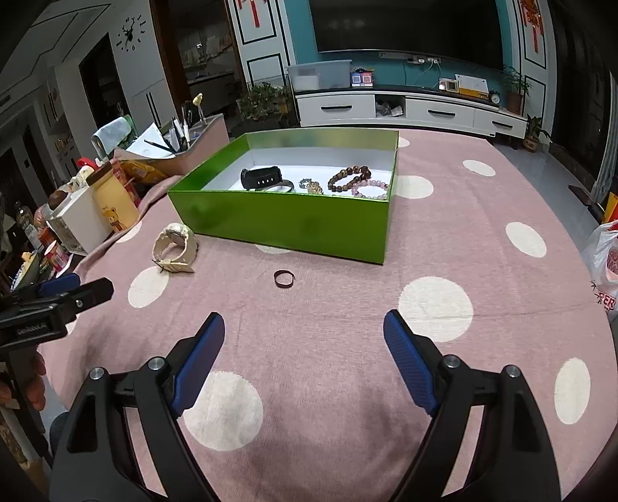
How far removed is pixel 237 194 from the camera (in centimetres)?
23.1

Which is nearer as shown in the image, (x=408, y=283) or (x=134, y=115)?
(x=408, y=283)

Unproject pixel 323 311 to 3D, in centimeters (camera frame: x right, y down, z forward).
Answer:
(1.5, 5.4, 20.4)

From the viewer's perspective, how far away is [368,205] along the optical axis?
18.5 centimetres

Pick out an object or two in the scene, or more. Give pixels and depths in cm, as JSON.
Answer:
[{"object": "television cabinet", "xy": [406, 108], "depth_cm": 146.5}]

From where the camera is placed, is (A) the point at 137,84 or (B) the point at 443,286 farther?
(A) the point at 137,84

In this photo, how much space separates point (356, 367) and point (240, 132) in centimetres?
191.5

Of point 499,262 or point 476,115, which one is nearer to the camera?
point 499,262

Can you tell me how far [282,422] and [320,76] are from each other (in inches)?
77.41

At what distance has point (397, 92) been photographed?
1.398 meters

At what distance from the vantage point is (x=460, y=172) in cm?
33.9

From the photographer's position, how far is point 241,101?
1.722 m

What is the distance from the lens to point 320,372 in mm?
165

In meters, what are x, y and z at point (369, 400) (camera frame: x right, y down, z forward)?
(0.046, 0.108, 0.142)

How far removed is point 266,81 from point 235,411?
2.325 meters

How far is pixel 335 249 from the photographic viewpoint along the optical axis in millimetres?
237

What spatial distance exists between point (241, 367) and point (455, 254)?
0.783ft

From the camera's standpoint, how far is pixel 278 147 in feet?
1.313
